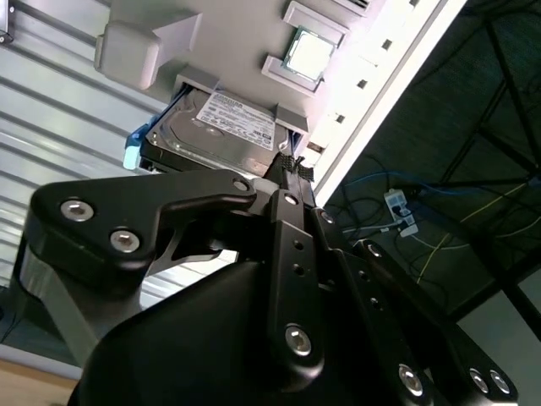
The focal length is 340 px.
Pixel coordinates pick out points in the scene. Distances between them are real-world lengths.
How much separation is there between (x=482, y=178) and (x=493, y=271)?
1.117 ft

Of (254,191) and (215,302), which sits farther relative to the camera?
(254,191)

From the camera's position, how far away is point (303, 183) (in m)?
0.147

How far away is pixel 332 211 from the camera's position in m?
1.377

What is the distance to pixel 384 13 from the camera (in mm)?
291

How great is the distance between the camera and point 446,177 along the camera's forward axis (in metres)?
1.250

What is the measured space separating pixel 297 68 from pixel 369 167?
3.352 feet

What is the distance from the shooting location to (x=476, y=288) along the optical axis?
60.98 inches

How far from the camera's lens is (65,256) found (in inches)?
2.64

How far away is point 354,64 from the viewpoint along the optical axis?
1.031ft

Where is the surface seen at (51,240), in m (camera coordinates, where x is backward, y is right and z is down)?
(-0.066, -0.044, 0.008)

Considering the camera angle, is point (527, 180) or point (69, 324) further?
point (527, 180)

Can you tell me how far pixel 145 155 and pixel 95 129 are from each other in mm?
200

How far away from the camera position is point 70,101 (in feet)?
1.135

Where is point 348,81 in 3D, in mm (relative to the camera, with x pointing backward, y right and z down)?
(-324, 77, -116)

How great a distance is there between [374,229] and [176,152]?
4.298 ft

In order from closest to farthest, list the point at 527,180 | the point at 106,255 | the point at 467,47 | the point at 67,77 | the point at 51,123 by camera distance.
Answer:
the point at 106,255 → the point at 67,77 → the point at 51,123 → the point at 527,180 → the point at 467,47

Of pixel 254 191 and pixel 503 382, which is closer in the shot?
pixel 503 382

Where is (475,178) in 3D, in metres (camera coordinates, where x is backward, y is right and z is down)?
(-1.247, 0.776, -0.084)

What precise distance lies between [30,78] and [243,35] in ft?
0.731

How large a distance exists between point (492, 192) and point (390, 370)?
1.458 meters

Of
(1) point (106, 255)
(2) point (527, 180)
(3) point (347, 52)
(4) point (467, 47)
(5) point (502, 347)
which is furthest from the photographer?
(5) point (502, 347)

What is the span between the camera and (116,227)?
0.238ft
